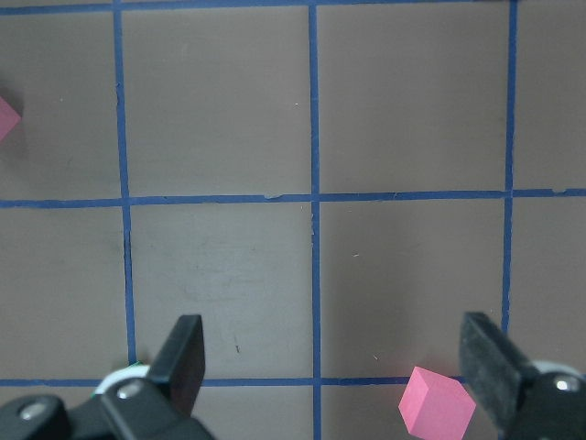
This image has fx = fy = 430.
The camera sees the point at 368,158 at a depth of 527 mm.
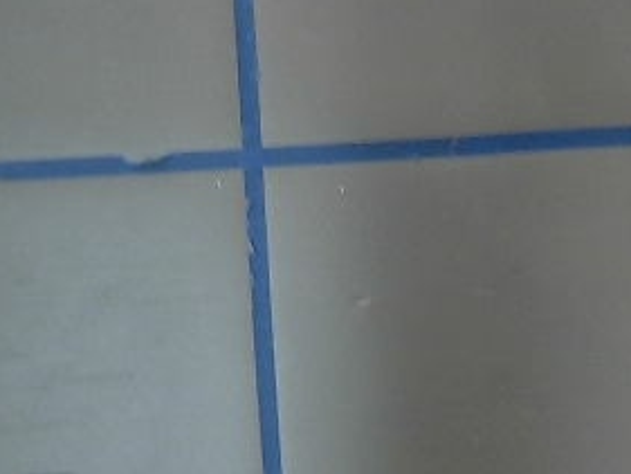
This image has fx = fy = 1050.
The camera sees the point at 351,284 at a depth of 520 mm.
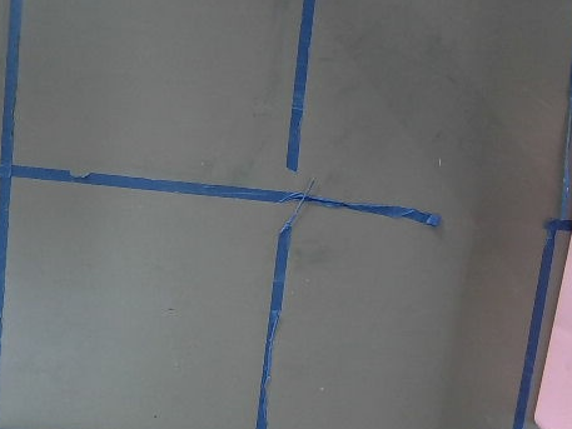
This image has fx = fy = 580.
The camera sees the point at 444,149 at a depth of 516 mm.
